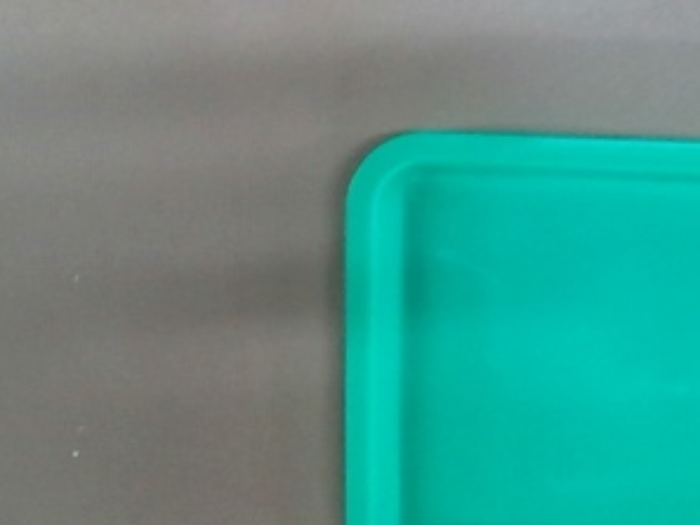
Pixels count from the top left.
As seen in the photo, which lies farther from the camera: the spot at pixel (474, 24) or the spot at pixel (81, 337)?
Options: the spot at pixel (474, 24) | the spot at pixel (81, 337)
the spot at pixel (81, 337)
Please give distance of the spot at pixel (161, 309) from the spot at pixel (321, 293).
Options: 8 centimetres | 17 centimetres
8 centimetres
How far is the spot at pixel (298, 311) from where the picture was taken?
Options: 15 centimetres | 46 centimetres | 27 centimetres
46 centimetres
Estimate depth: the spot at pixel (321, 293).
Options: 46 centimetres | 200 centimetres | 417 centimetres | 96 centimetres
46 centimetres
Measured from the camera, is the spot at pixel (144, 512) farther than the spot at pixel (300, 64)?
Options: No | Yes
Yes
